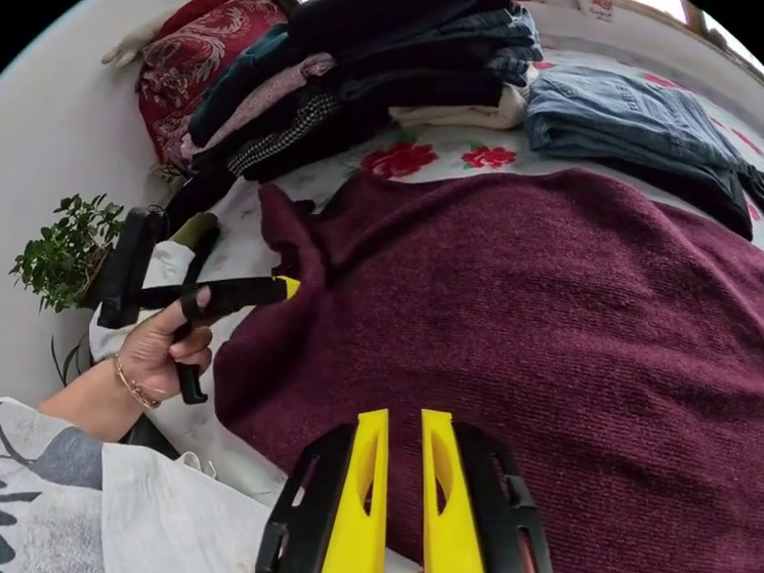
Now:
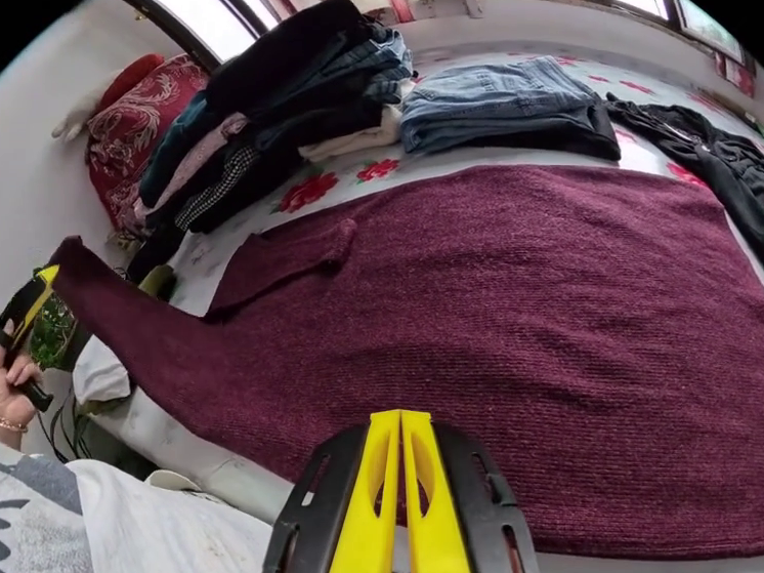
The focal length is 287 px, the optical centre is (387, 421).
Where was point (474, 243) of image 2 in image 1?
[572, 270]
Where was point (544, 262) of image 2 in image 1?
[641, 314]
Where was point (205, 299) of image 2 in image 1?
[251, 263]
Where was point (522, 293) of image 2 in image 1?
[615, 344]
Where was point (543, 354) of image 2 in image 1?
[626, 420]
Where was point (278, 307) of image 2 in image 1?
[334, 289]
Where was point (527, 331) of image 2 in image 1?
[617, 389]
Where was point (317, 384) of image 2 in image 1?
[374, 395]
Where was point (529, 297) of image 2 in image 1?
[622, 350]
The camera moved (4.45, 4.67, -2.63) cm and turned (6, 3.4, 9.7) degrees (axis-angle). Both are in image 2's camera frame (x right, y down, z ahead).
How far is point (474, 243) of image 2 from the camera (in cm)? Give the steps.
Match in image 1: (572, 270)
Lens distortion: too large to triangulate
Depth ≈ 27.8 cm
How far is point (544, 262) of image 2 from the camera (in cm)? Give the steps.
Match in image 1: (641, 314)
Lens distortion: too large to triangulate
Depth ≈ 24.8 cm
